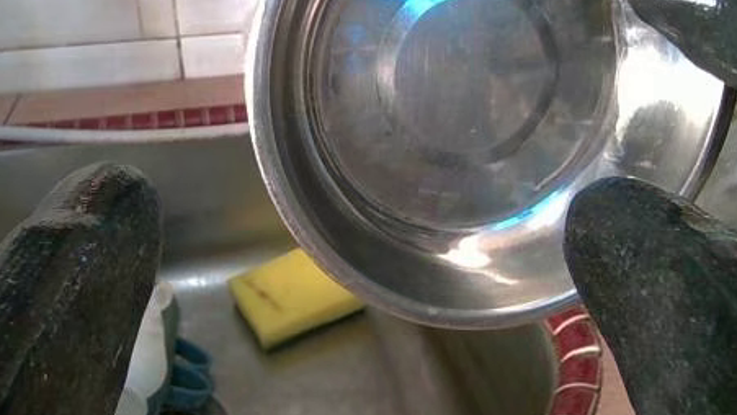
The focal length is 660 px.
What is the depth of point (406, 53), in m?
0.202
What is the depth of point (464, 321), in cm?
19.7
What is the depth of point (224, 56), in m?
0.570
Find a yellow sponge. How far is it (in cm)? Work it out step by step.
Position in the image: (296, 299)
Opposite edges: (278, 256), (310, 330)
Apparent size = √((310 − 278)² + (330 − 256)²) = 81 px
Actual size ≈ 6.8 cm
Distance = focal length × actual size / apparent size = 660 × 6.8 / 81 = 55.4 cm
